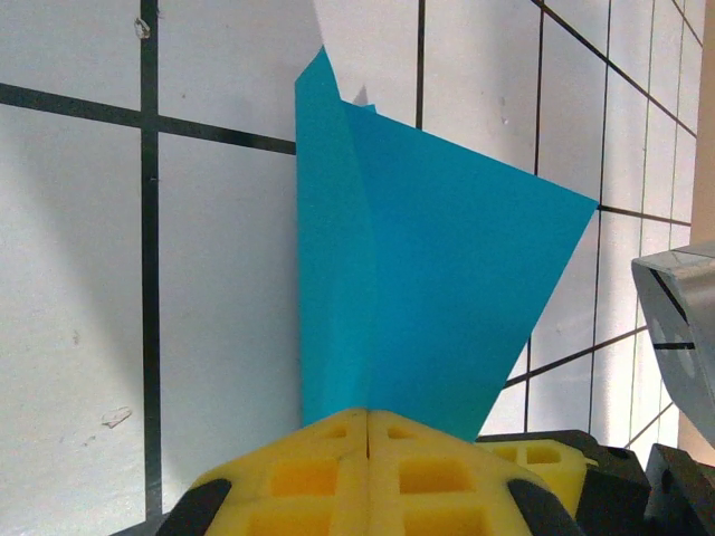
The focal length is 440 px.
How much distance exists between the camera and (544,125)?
0.794 ft

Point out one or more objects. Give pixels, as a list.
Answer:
- paper plane (447, 290)

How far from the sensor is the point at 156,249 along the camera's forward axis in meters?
0.108

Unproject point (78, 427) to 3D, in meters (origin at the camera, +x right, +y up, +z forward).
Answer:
(-0.062, -0.035, 0.098)

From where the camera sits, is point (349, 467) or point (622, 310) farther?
point (622, 310)

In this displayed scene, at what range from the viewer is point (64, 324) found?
0.095m

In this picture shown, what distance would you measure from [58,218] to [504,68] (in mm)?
198

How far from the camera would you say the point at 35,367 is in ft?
0.302

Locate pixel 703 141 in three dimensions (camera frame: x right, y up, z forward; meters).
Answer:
(0.431, 0.160, 0.542)

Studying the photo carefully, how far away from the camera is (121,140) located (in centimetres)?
10.1

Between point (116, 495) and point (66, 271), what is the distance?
5.4 cm

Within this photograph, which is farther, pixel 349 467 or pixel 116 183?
pixel 116 183

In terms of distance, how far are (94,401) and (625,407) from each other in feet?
1.338

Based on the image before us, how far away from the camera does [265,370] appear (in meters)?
0.130

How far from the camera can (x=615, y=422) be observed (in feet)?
1.172

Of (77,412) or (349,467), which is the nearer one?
(349,467)

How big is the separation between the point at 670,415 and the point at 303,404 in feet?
1.732

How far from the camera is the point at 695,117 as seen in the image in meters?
0.491
